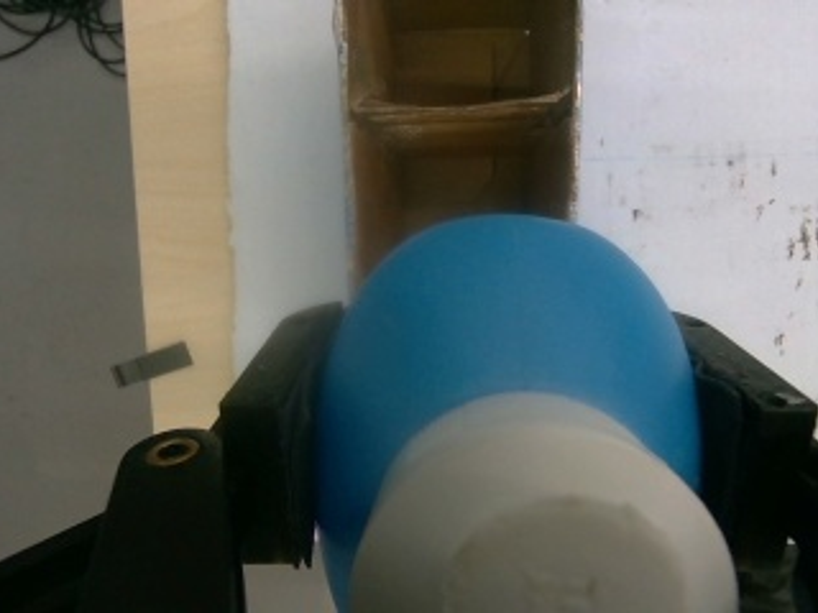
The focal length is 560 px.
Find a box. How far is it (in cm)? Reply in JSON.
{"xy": [461, 67], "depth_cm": 39.6}
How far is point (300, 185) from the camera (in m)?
0.422
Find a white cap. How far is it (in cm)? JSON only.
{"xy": [535, 517], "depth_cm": 5.2}
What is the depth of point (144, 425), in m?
1.155
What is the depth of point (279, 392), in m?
0.077
